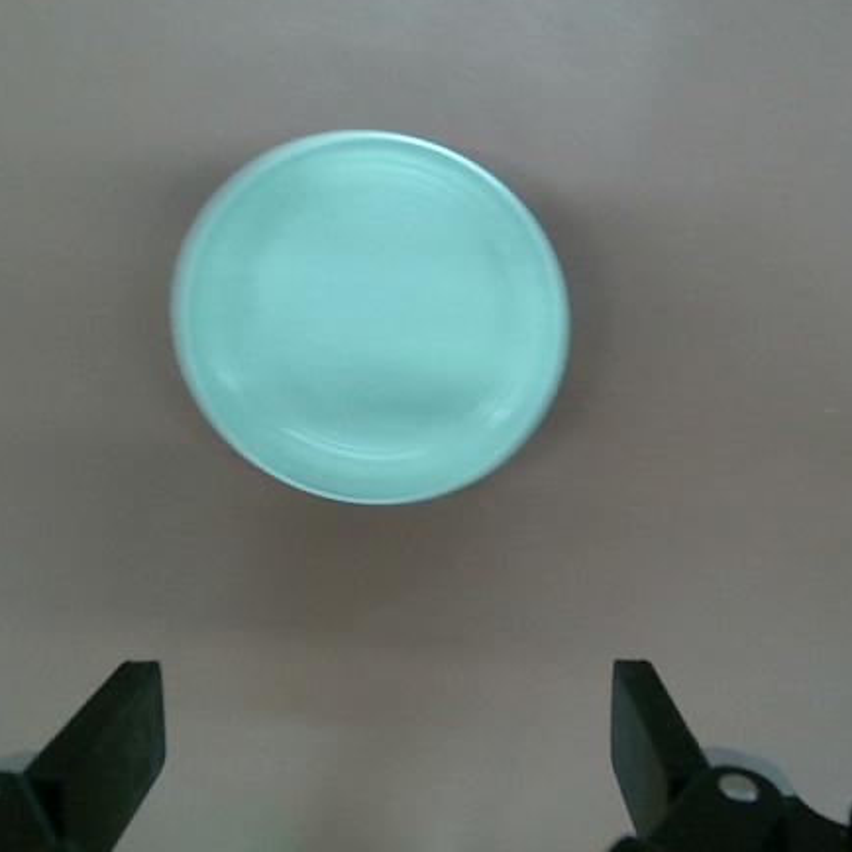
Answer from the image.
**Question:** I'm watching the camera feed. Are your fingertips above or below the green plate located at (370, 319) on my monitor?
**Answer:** Below

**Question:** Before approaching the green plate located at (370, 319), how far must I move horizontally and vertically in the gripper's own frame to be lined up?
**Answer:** 0.026m left, 0.078m up

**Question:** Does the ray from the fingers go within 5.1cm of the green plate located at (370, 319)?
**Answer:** No

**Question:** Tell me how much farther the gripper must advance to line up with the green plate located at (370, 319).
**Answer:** 0.252m

